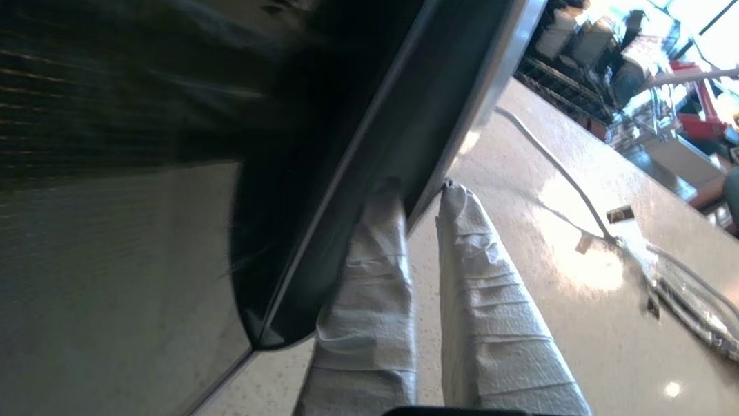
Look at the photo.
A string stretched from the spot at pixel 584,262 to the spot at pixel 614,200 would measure 6 inches.
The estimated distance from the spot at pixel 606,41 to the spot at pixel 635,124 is 8 inches.
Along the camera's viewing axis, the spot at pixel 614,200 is 22 inches out.
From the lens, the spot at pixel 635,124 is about 41 inches away.
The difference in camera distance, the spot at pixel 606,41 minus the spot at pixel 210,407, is 32 inches.
